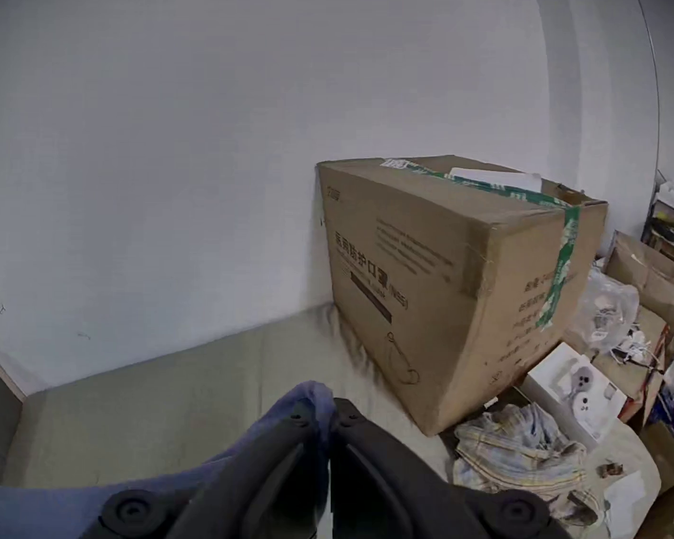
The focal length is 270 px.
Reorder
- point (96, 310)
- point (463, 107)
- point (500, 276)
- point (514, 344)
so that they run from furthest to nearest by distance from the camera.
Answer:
point (463, 107)
point (96, 310)
point (514, 344)
point (500, 276)

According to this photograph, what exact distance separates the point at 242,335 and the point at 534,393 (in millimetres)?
909

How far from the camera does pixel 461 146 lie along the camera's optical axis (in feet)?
3.126

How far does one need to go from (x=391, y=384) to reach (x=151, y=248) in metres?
0.777

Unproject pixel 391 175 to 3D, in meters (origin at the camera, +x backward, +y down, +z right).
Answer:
(-0.583, -0.212, 0.122)

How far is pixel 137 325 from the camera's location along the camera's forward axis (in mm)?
721

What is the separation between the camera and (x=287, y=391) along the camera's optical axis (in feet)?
2.137

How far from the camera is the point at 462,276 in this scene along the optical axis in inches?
13.62

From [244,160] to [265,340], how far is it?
55.7cm

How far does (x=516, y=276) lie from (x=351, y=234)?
42.4cm

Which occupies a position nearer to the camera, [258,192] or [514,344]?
[514,344]

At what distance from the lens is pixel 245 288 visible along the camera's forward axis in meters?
0.846

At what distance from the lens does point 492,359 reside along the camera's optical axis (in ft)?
1.421

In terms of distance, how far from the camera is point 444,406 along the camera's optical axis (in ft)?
1.505

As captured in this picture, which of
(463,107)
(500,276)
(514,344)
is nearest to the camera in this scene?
(500,276)

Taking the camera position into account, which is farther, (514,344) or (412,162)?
(412,162)

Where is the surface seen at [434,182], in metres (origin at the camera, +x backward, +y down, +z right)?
(-0.534, -0.187, 0.207)

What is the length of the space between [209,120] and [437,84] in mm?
765

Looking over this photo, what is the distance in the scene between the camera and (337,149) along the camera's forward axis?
0.780m

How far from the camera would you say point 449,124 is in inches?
34.89

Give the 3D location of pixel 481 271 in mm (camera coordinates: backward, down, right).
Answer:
(-312, 0, 183)

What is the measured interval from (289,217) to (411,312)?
19.36 inches

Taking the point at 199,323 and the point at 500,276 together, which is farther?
the point at 199,323
